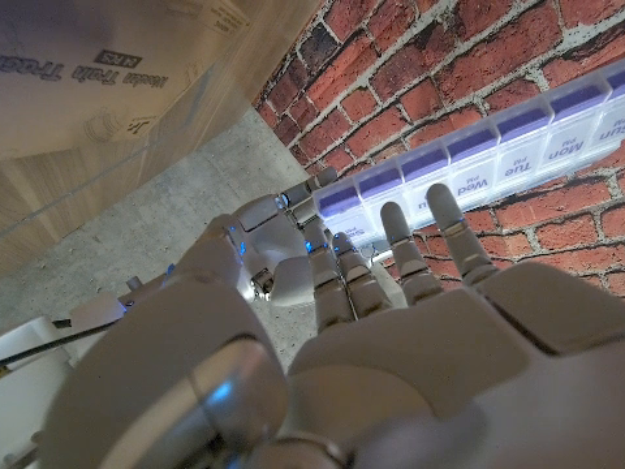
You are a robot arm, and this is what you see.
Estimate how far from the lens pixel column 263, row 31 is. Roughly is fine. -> Approx. 48 cm.
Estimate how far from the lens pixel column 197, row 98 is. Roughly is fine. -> Approx. 53 cm.
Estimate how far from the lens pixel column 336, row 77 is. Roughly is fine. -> Approx. 65 cm.
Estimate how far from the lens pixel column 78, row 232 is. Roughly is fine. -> Approx. 69 cm.
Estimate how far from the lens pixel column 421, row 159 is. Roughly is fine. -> Approx. 20 cm.
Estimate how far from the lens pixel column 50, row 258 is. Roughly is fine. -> Approx. 67 cm.
